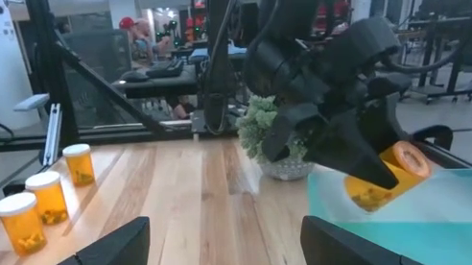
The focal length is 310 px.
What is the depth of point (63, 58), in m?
0.697
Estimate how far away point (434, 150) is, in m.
0.560
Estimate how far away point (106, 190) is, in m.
0.535
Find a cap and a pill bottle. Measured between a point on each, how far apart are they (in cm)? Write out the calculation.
Cap: at (75, 150), depth: about 55.0 cm
Pill bottle: at (15, 207), depth: about 35.6 cm
Gap across the image: about 8.1 cm
Depth gap = 55.0 - 35.6 = 19.4 cm
Total distance = sqrt(gap across the image^2 + depth gap^2) = sqrt(8.1^2 + 19.4^2) = 21.0 cm
